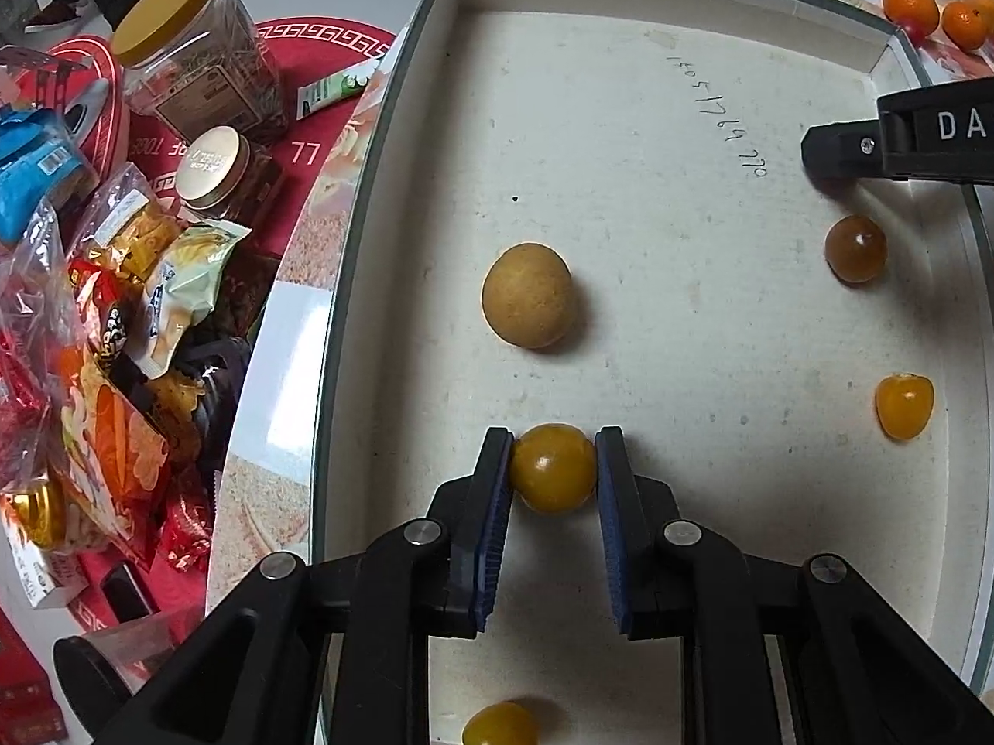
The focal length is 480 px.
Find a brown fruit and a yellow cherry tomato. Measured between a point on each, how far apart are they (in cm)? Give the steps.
Brown fruit: at (528, 288), depth ~ 11.6 cm
Yellow cherry tomato: at (515, 727), depth ~ 9.3 cm
Difference in the image plane ~ 11.7 cm
Depth difference = 11.6 - 9.3 = 2.3 cm
Straight-line distance = sqrt(difference in the image plane**2 + depth difference**2) = sqrt(11.7**2 + 2.3**2) = 11.9 cm
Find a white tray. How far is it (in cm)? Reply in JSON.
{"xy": [545, 110], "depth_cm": 15.8}
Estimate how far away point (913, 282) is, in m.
0.147
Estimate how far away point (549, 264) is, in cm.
11.9
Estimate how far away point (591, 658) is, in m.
0.112
